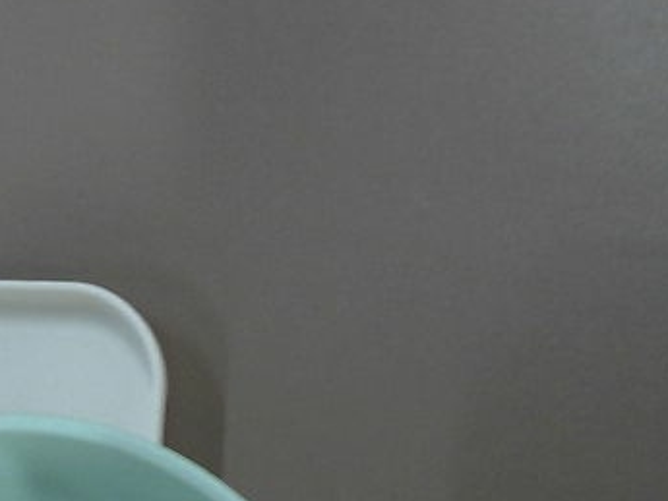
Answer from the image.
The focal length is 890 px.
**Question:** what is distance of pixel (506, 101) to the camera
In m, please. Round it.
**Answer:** About 0.29 metres from the camera.

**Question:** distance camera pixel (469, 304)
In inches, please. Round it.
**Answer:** Pixel (469, 304) sits about 11 inches away.

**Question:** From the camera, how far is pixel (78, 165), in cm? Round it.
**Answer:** Approximately 31 centimetres.

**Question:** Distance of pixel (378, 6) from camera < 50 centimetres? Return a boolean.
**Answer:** True

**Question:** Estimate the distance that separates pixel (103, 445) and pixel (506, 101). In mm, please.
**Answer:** I get 165 millimetres.

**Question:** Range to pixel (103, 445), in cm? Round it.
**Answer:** The depth is 19 centimetres.

